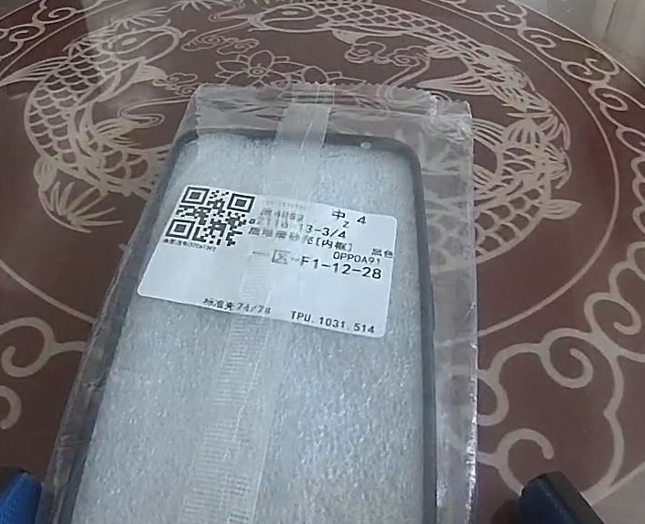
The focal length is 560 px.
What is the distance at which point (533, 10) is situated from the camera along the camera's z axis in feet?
0.927

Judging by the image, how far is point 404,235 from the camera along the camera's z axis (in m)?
0.145

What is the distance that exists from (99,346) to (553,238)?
0.432 feet

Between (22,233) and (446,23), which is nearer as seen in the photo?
(22,233)

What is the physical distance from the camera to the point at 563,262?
157 millimetres

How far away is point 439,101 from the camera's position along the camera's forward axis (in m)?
0.193

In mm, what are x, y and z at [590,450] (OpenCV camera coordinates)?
(65, 43, 119)

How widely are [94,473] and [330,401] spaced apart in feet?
0.162

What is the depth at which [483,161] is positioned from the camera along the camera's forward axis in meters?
0.185

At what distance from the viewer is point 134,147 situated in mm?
178

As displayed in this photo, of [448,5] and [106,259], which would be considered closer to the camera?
[106,259]

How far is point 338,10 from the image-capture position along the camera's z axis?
255 mm

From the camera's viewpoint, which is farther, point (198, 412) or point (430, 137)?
point (430, 137)

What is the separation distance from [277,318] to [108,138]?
10.2 centimetres

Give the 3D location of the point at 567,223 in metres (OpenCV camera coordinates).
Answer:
(0.078, -0.013, 0.168)

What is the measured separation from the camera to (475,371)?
125 millimetres

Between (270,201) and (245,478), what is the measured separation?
7.5 cm
